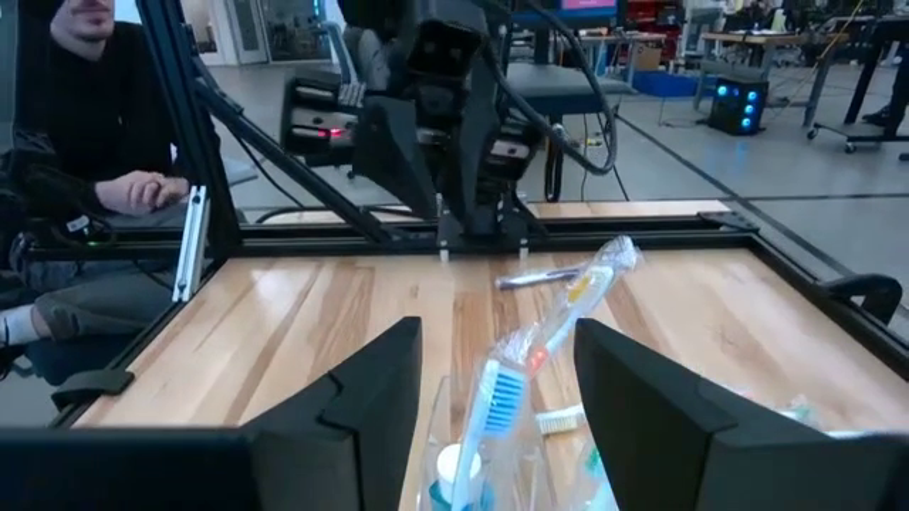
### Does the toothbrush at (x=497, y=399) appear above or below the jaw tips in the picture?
Below

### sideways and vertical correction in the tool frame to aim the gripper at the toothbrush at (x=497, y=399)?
0.5 centimeters right and 5.5 centimeters down

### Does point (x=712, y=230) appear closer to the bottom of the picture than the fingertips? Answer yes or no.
No

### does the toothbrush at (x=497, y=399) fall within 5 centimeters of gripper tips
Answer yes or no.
No

